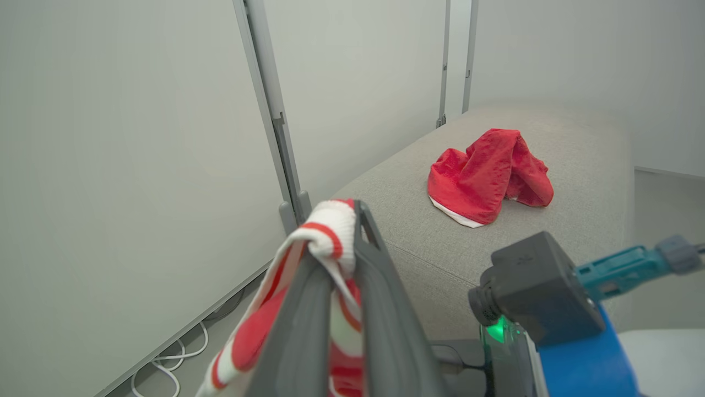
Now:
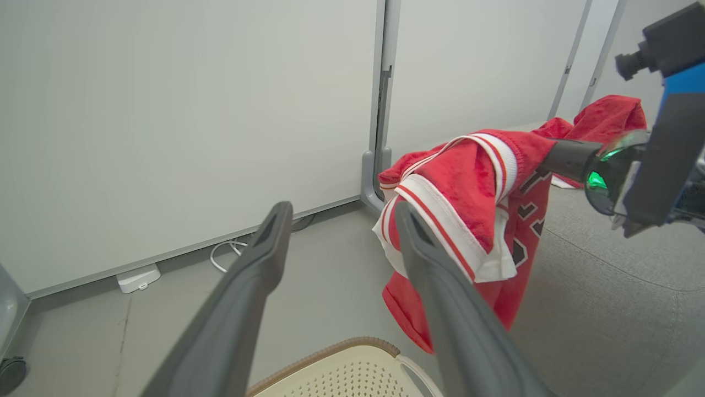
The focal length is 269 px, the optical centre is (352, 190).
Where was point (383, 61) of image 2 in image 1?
[271, 110]
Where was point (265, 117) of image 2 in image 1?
[147, 214]
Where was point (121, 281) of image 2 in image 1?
out of view
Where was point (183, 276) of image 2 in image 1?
out of view
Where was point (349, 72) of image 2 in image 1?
[236, 133]
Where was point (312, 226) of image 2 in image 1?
[245, 299]
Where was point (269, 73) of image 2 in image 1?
[135, 165]
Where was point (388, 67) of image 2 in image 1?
[278, 114]
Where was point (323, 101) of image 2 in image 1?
[215, 171]
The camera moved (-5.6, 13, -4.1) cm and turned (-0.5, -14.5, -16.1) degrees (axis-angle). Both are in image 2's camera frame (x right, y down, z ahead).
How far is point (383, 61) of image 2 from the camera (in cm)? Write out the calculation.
Same point in image 1: (271, 110)
Lens distortion: small
With the camera's turn undone = (271, 110) rotated by (0.5, 14.5, 16.1) degrees = (365, 101)
Parallax in y = 101 - 61 = 40 px
Pixels from centre = 101 - 190 = -89 px
Depth = (focal length * move down - pixels from centre * move ahead) / parallax = (269 * 13 - (-89) * (-4.1)) / 40 = (3497 - 364.9) / 40 = 3132.1 / 40 = 78.3 cm
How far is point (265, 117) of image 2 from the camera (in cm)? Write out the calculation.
Same point in image 1: (147, 214)
Lens distortion: small
With the camera's turn undone = (147, 214) rotated by (0.5, 14.5, 16.1) degrees = (240, 167)
Parallax in y = 167 - 117 = 50 px
Pixels from centre = 167 - 190 = -23 px
Depth = (focal length * move down - pixels from centre * move ahead) / parallax = (269 * 13 - (-23) * (-4.1)) / 50 = (3497 - 94.3) / 50 = 3402.7 / 50 = 68.1 cm
